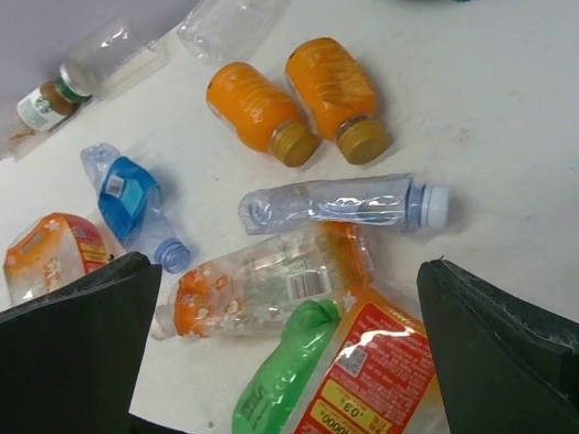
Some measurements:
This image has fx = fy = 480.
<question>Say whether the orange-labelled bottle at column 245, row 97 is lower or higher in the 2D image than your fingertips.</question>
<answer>higher</answer>
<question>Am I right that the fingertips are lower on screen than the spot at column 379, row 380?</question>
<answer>no</answer>
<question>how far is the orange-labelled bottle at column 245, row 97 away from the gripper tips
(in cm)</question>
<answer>32.6</answer>
